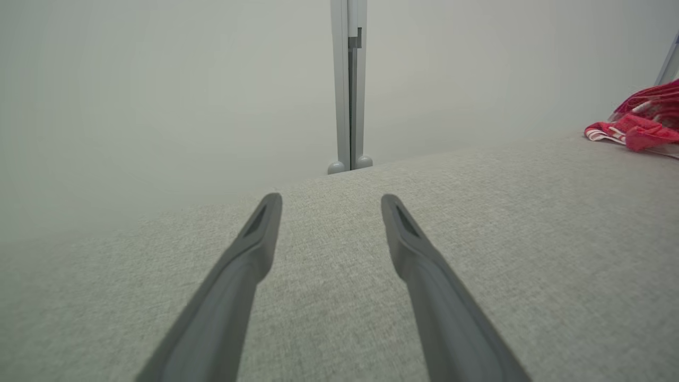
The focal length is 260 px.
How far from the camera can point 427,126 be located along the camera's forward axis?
2.038 feet

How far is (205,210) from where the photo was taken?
266mm

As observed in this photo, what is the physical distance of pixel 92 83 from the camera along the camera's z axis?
0.374m

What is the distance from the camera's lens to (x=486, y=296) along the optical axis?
14.2cm

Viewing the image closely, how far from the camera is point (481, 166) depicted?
286 millimetres

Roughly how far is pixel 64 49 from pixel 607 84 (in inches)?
49.82

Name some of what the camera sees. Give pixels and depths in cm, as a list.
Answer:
- grey post (348, 85): 52.1 cm

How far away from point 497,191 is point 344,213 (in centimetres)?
14.1

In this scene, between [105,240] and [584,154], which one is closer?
[105,240]

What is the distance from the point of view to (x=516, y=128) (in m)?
0.724

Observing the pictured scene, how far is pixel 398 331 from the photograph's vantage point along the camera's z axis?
130mm

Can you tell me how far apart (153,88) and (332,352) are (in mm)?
465

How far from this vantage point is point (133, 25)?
36.0cm

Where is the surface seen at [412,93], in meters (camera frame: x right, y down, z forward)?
(0.159, -0.194, 0.569)

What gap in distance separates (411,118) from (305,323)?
540 millimetres

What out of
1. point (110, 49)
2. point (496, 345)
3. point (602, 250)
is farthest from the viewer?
point (110, 49)

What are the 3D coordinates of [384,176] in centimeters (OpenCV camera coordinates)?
(4.8, -0.6, 28.2)

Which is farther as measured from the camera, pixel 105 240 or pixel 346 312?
pixel 105 240
